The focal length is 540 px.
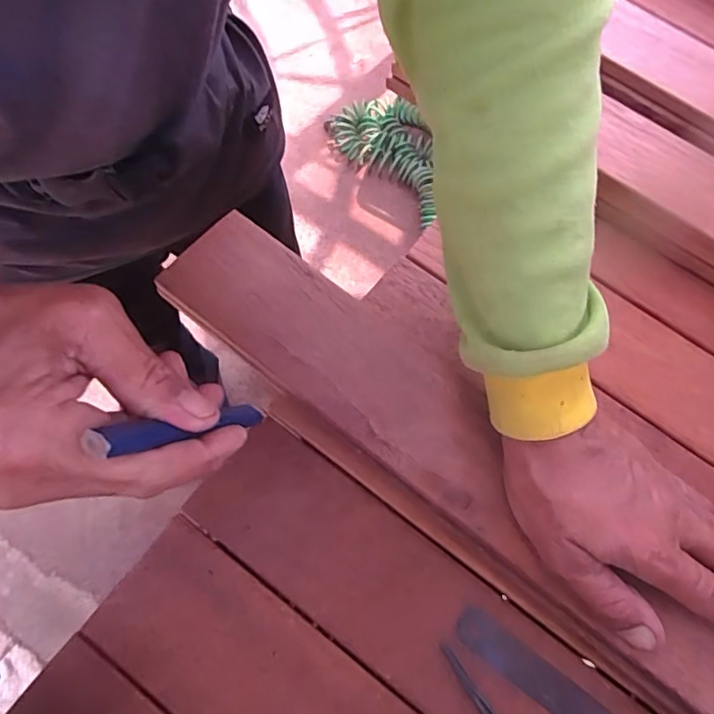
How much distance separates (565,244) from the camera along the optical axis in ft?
0.72

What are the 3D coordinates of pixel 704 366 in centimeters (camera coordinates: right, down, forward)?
(22.2, 0.5, 32.7)

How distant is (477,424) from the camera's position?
0.29 m

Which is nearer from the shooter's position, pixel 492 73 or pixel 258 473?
pixel 492 73

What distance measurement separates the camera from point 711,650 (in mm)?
253

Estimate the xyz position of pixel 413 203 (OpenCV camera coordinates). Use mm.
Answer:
(151, -399, 1356)

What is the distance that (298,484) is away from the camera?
295mm

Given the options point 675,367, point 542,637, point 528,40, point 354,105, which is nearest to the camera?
point 528,40

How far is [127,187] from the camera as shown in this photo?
0.36 metres

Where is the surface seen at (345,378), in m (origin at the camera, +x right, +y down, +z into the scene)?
(-0.005, 0.011, 0.294)

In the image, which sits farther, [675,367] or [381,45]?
[381,45]

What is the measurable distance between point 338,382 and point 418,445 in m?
0.05

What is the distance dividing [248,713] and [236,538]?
0.08 m

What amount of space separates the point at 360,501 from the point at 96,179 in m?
0.26

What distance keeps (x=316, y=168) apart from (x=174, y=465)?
1.32 meters

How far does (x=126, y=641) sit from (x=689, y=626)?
0.27m

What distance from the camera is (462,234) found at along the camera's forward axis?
0.24 m

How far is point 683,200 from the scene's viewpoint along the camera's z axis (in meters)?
0.33

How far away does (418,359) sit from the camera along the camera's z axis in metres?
0.30

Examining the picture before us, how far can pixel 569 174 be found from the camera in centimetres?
20.6

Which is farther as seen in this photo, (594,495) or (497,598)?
(497,598)

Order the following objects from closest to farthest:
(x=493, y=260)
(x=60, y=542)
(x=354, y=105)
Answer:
(x=493, y=260) → (x=60, y=542) → (x=354, y=105)

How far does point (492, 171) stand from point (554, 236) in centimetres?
3.7
